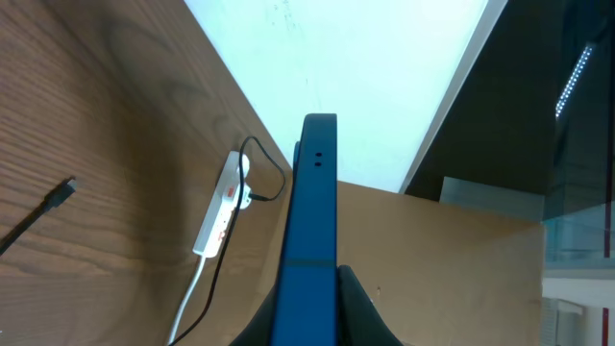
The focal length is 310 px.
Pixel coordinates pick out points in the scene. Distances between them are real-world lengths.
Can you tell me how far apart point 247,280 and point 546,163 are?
0.852 metres

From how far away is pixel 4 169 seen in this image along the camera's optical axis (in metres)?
0.251

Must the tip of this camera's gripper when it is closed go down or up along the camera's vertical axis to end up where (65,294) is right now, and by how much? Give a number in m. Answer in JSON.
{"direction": "down", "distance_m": 0.097}

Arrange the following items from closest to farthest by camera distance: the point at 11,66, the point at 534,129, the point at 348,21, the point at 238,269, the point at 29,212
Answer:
the point at 11,66 → the point at 29,212 → the point at 348,21 → the point at 534,129 → the point at 238,269

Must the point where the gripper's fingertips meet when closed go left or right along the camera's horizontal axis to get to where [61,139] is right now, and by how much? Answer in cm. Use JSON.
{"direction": "left", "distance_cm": 23.3}

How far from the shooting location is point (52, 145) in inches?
11.15

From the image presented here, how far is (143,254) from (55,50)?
0.915 feet

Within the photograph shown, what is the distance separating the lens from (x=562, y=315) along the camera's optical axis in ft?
9.251

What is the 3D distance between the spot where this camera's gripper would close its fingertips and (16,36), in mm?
302

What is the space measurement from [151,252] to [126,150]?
166 millimetres

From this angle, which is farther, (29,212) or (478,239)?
(478,239)

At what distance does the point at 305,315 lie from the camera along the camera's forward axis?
0.065 m

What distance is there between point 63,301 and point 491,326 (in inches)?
36.60

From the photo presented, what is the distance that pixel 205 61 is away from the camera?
1.555 ft

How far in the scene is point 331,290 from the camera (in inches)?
2.75

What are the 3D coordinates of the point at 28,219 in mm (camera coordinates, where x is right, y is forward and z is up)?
(-253, 277, -42)

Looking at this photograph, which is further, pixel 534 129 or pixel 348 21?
pixel 534 129

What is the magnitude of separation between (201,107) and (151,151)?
0.120m

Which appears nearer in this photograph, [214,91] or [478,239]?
[214,91]

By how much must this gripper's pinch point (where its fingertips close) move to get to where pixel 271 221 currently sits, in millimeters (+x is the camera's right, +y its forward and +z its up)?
(-120, 889, -118)

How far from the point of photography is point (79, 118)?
301 mm

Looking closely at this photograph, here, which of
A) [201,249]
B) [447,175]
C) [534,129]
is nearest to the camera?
[201,249]

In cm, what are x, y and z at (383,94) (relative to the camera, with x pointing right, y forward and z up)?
(11.3, 47.7, 12.0)

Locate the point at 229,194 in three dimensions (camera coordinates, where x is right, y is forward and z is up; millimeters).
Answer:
(-149, 577, -39)

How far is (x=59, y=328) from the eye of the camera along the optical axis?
33.3 cm

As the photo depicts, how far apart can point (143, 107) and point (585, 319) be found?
3.706 meters

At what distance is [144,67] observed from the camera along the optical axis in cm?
36.5
